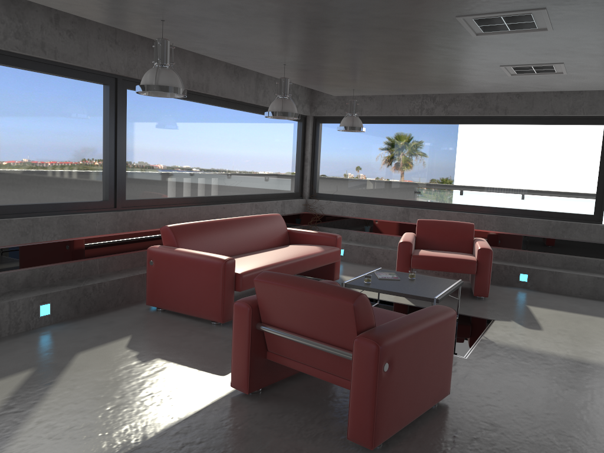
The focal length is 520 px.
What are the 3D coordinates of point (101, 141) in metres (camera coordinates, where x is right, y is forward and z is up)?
(-2.19, 5.71, 0.92)

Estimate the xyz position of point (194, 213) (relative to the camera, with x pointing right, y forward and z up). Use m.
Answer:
(-1.42, 6.93, 0.17)

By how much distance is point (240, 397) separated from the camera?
355cm

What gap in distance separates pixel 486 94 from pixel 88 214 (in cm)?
584

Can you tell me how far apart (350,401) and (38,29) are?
14.1 ft

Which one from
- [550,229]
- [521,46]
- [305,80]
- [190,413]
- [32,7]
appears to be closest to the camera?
[190,413]

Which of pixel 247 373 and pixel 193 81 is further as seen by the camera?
pixel 193 81

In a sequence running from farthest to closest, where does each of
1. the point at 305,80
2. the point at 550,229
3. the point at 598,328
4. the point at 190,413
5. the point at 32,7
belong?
1. the point at 550,229
2. the point at 305,80
3. the point at 598,328
4. the point at 32,7
5. the point at 190,413

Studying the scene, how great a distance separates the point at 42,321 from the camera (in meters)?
4.79

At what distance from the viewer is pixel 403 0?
3.28m

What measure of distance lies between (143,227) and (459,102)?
5.07 meters

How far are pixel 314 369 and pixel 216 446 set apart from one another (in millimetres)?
764

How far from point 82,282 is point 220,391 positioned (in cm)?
239

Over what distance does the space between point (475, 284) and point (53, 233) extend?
492cm

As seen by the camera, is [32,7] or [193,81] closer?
[32,7]

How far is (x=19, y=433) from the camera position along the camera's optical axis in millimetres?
2962

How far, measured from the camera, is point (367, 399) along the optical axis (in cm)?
288

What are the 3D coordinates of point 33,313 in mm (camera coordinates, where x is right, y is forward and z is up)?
(-2411, 4705, -782)

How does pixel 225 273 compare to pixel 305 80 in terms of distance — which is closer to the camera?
pixel 225 273

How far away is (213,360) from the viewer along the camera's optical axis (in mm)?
4198

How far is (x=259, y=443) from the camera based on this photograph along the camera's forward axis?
2990mm

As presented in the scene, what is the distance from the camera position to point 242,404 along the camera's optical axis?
346 cm

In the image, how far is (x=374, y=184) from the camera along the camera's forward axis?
29.7 ft
